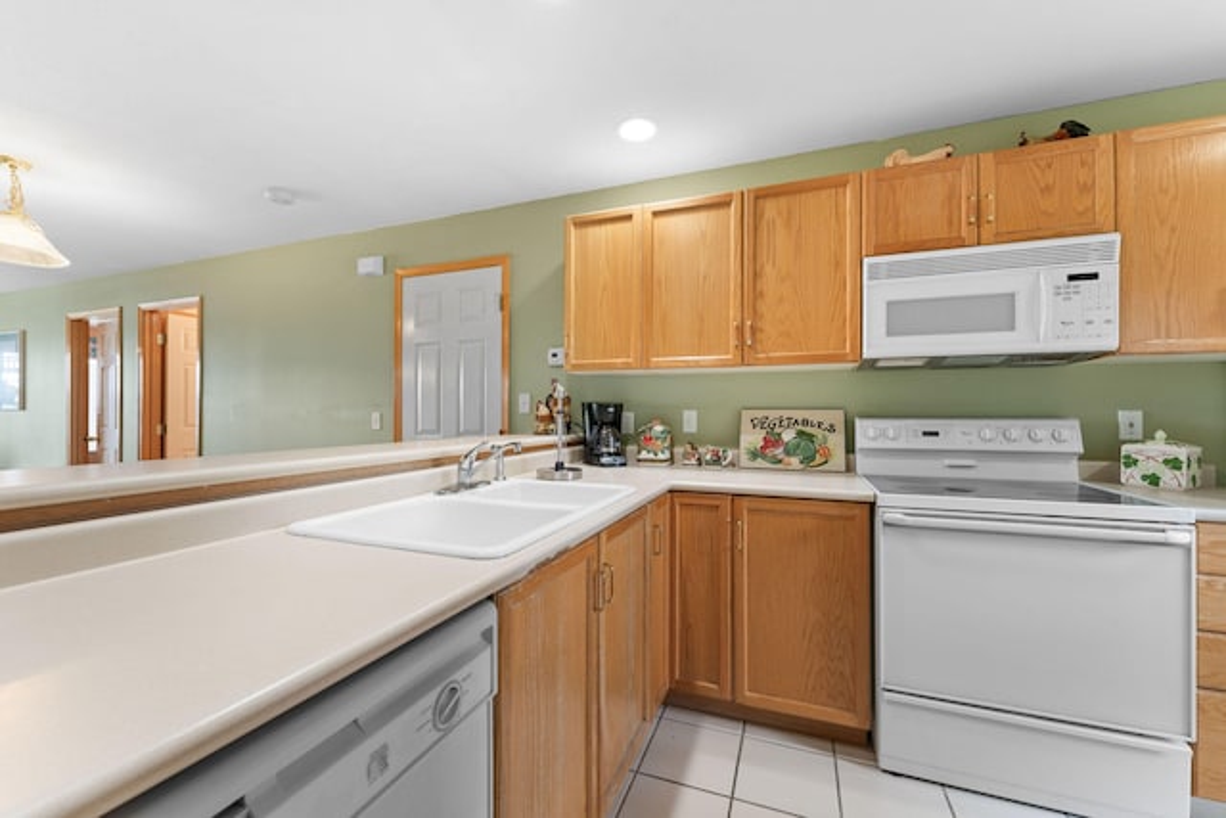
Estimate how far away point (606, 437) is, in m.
2.54
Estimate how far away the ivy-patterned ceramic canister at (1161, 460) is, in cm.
176.6
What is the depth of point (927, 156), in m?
1.95
